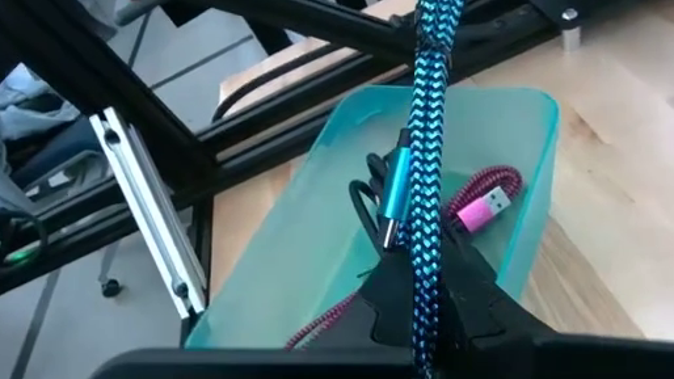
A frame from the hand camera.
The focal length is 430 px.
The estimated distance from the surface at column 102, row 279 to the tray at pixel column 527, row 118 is 69 in.
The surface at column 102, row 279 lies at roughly 64 in from the camera.
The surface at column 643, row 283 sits 7 in from the camera.
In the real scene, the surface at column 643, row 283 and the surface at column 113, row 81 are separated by 13 in, point to point.
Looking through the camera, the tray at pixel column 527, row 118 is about 8 in away.
